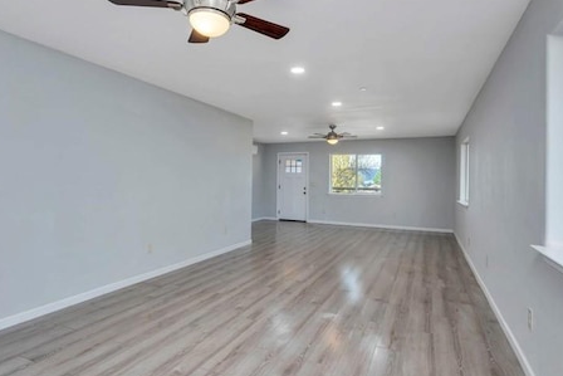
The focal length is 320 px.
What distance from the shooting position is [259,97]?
176 inches

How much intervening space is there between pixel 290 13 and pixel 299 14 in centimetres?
6

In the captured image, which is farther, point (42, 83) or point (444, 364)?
point (42, 83)

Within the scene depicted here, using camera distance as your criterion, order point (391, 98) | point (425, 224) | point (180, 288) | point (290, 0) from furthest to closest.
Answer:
1. point (425, 224)
2. point (391, 98)
3. point (180, 288)
4. point (290, 0)

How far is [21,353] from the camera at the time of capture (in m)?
2.32

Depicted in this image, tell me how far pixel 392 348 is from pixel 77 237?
10.00 ft

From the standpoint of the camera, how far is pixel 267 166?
388 inches

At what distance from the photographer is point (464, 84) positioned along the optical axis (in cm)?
370

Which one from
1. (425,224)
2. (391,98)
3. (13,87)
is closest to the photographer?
(13,87)

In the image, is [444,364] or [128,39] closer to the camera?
[444,364]

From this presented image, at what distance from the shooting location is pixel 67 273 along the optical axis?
3.14 m

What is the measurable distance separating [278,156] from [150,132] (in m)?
5.94

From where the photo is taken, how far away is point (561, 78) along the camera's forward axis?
1.67 metres

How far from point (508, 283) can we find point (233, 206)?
13.6 feet

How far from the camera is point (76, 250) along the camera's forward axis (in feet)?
10.5

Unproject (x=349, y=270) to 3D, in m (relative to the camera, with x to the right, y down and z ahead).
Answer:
(0.96, 1.14, 4.48)

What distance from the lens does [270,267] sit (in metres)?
4.62

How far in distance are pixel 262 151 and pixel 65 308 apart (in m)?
7.20

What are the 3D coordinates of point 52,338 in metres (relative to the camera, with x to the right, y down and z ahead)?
(-1.77, 1.16, 2.54)

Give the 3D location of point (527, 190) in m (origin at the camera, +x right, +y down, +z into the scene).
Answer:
(1.60, 0.01, 2.06)

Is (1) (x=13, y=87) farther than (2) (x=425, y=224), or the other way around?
(2) (x=425, y=224)

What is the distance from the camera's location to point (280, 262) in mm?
4911

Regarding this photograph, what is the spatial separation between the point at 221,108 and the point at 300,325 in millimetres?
3669
